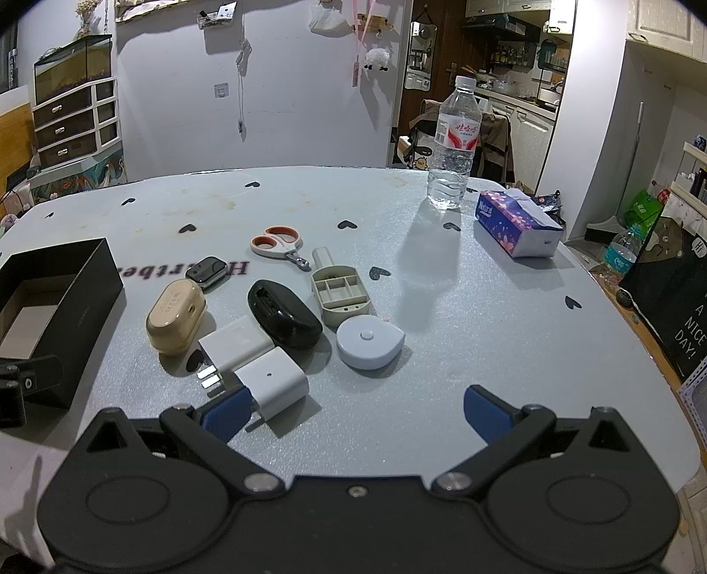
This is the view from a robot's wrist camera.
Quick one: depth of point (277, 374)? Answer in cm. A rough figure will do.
23
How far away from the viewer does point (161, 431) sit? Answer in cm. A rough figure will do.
7
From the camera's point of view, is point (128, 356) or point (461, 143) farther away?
point (461, 143)
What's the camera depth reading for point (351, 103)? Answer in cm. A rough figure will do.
108
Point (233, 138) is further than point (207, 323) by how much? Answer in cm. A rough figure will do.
81
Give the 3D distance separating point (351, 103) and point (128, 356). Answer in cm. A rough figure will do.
118
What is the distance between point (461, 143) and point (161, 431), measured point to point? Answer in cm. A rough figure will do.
51
